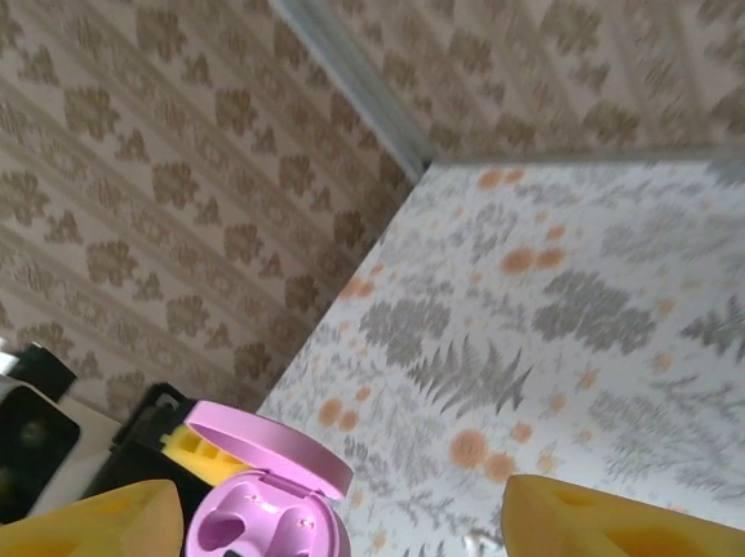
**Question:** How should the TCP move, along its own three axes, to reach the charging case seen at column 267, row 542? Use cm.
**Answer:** 2.2 left, 5.9 down, 4.1 forward

